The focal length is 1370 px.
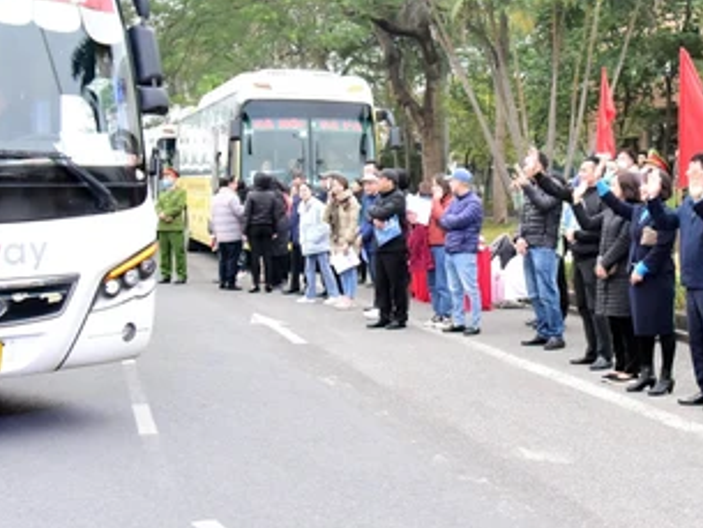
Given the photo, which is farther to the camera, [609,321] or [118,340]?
[609,321]

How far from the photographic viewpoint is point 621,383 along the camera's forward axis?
426 inches

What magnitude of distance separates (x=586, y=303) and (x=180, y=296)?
326 inches

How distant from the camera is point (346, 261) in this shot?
56.6 ft

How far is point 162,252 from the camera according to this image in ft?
72.0

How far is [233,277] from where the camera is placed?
67.7ft

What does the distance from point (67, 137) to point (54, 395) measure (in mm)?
2560

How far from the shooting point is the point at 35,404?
9873 mm

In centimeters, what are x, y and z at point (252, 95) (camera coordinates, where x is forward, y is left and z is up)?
(2358, 170, 290)

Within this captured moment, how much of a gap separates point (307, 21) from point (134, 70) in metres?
25.2

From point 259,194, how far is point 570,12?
42.6 ft

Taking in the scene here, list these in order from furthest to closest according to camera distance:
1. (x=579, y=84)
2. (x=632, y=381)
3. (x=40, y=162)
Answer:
(x=579, y=84)
(x=632, y=381)
(x=40, y=162)

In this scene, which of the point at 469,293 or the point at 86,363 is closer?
the point at 86,363

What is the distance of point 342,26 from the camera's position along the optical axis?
1365 inches

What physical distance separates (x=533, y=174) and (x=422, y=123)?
2388cm

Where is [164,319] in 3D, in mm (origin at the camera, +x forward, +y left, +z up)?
(15620, 2077, -606)

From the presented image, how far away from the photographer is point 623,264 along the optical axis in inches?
417

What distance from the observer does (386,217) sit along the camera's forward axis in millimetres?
14302

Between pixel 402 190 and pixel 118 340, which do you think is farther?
pixel 402 190

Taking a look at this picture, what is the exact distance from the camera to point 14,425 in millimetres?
9088

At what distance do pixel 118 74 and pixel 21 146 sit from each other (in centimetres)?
92

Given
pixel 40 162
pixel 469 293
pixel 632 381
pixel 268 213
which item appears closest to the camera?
pixel 40 162

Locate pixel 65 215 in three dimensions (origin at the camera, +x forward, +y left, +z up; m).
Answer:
(8.32, 1.70, 0.30)
